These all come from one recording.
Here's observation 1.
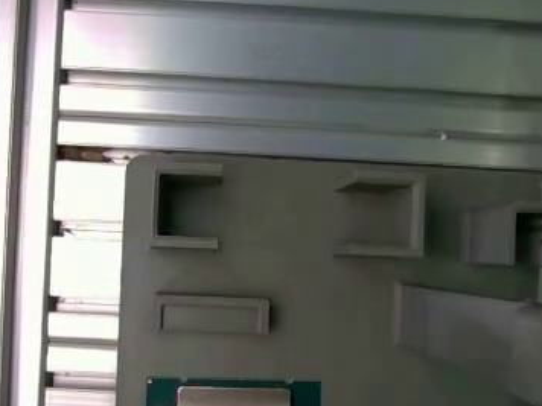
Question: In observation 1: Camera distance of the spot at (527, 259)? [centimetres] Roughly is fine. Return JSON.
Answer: {"result_cm": 31}

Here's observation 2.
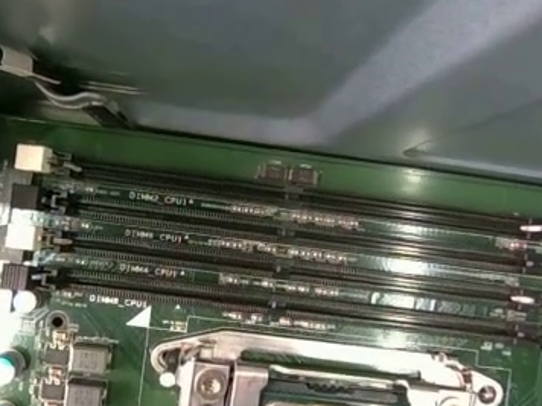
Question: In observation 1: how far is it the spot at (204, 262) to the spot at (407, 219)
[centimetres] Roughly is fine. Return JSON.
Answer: {"result_cm": 10}

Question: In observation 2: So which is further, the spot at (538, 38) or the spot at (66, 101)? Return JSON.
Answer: {"result": "spot at (66, 101)"}

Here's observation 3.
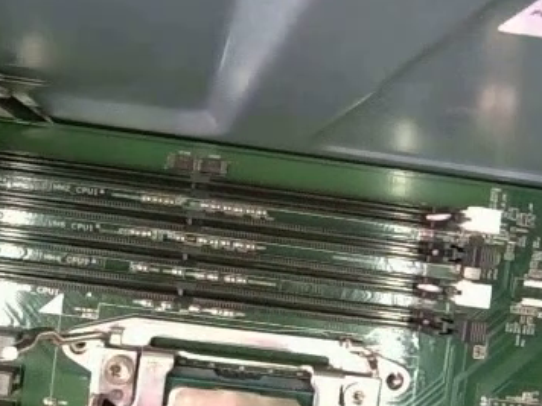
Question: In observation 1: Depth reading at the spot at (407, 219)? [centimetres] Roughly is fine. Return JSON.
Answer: {"result_cm": 29}

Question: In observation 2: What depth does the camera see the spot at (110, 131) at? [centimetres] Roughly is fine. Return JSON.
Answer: {"result_cm": 17}

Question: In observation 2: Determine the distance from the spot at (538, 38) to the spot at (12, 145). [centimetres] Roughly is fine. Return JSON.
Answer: {"result_cm": 14}

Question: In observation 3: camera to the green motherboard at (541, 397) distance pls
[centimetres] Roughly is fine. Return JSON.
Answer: {"result_cm": 19}

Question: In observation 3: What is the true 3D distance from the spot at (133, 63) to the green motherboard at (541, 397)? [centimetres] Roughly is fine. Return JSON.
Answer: {"result_cm": 16}

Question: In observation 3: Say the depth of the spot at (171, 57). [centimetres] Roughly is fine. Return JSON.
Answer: {"result_cm": 12}

